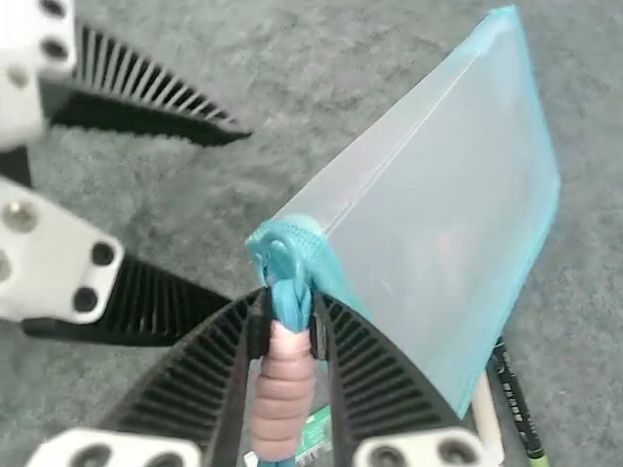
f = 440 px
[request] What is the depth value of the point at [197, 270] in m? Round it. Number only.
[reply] 0.23
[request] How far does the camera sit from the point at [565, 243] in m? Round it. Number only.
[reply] 0.30
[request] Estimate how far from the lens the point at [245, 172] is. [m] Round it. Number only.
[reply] 0.25
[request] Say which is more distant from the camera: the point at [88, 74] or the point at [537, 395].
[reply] point at [537, 395]
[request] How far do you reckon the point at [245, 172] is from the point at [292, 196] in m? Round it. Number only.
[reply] 0.03
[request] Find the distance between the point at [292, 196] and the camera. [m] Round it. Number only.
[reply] 0.25
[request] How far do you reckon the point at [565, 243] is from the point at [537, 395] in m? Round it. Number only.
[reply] 0.10
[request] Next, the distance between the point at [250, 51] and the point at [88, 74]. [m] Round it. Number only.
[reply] 0.16
